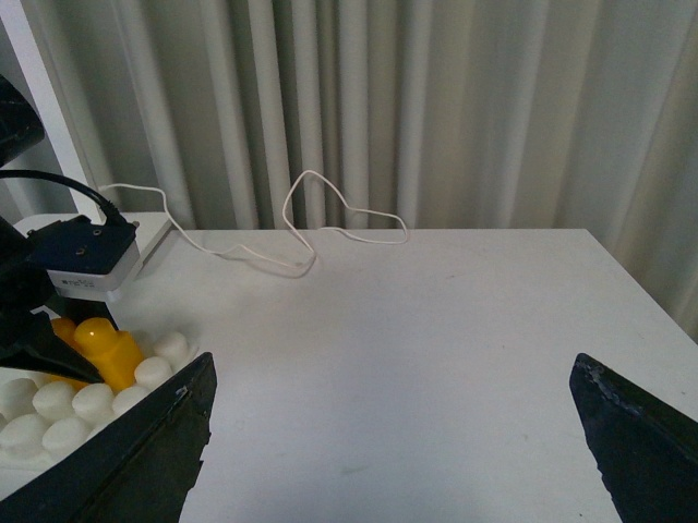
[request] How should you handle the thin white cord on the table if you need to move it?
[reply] Grip it gently and lift it slowly, without tugging, in case it is attached to something.
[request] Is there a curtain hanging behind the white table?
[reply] Yes, a greyish curtain hangs behind the table.
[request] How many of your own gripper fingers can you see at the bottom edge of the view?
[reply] Two fingers.
[request] So how far away from us is the spot at (101, 349) in this picture?
[reply] I'd say 0.296 metres.
